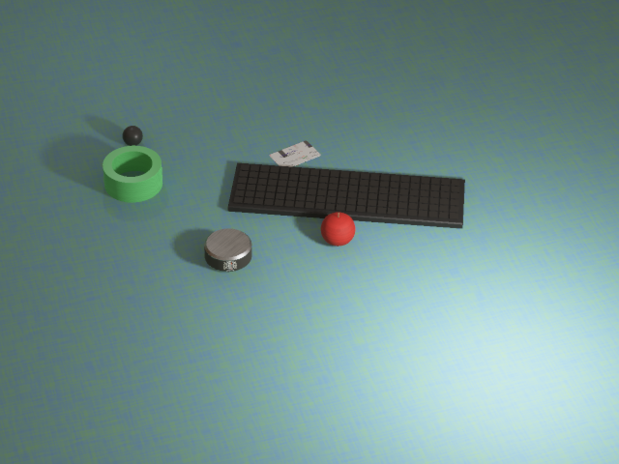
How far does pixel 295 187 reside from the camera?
3084 millimetres

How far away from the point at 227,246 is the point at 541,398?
621 millimetres

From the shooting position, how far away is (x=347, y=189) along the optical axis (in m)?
3.083

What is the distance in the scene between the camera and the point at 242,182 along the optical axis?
3.091 meters

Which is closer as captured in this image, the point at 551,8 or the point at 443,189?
the point at 443,189

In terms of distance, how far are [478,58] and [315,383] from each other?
0.985 metres

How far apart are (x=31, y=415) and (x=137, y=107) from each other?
0.828 metres

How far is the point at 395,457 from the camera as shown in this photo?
261.4cm

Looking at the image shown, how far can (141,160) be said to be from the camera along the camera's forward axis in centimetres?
311.9

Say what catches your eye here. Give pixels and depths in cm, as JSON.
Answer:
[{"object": "card", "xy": [295, 155], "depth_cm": 317.9}, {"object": "ball", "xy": [132, 135], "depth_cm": 316.7}]

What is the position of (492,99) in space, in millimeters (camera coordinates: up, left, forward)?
(268, -369, 3322)

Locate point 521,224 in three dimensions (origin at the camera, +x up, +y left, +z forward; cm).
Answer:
(1.3, -39.1, 303.6)

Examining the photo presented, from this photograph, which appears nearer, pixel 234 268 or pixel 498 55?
pixel 234 268

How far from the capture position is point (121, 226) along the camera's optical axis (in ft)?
9.905

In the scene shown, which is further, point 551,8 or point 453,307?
point 551,8

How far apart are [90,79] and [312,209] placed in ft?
2.009

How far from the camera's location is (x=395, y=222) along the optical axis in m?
3.030

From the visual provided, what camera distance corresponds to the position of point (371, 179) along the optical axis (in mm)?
3102
